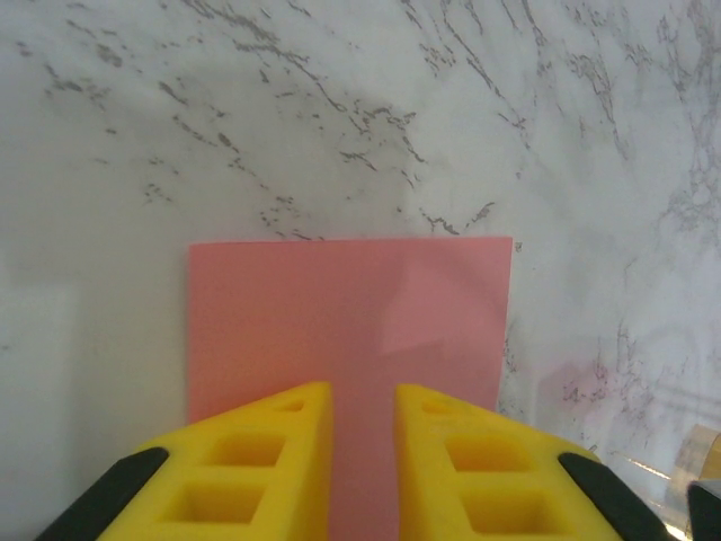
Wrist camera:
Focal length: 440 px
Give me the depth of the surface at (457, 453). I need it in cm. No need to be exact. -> 7
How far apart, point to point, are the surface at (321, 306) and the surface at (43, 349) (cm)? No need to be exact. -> 5
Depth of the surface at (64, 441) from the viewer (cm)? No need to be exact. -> 6
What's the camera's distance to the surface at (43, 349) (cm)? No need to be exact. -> 6
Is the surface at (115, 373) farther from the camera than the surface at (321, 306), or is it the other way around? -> surface at (321, 306)
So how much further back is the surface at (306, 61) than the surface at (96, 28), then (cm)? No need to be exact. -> 2
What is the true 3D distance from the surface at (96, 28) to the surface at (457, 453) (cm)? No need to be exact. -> 8
